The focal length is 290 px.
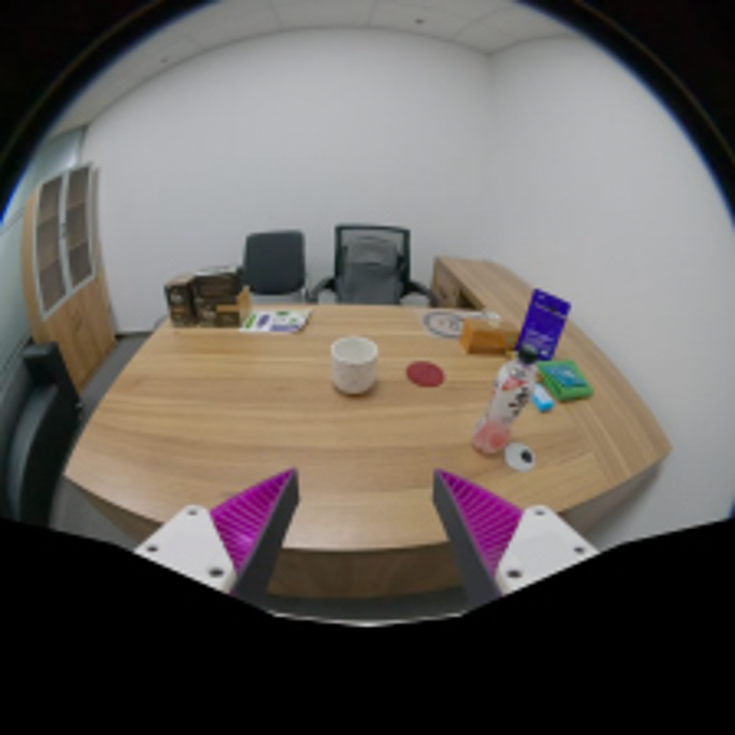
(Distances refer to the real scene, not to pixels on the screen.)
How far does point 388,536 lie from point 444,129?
210.9cm

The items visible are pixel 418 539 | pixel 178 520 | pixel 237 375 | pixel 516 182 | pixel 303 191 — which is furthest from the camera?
pixel 303 191

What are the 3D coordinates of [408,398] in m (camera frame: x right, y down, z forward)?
(0.083, 0.065, 0.581)

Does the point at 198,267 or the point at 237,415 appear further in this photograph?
the point at 198,267

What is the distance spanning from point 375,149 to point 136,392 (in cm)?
180.6

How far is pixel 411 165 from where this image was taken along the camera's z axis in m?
1.503

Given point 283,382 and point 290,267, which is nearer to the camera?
point 283,382

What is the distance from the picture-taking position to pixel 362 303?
1.446m

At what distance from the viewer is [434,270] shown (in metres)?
1.616

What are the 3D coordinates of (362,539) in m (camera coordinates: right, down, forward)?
(-0.007, 0.237, 0.342)

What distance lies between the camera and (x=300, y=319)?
821 mm

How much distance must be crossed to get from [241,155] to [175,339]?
1.469 meters

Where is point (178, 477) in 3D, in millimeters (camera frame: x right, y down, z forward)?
(-318, 186, 376)

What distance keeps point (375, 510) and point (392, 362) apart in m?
0.373

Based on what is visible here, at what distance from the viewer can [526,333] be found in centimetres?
72.5

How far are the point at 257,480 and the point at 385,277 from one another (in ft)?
4.077

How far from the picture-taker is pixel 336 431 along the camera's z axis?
1.638 ft

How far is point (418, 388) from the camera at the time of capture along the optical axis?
60.7 centimetres

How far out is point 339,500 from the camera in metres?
0.391

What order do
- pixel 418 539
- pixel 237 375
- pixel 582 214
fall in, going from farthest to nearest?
pixel 582 214
pixel 237 375
pixel 418 539

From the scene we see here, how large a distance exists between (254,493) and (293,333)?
68.3 cm

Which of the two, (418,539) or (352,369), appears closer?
(418,539)

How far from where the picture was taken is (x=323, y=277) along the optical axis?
1.911 m
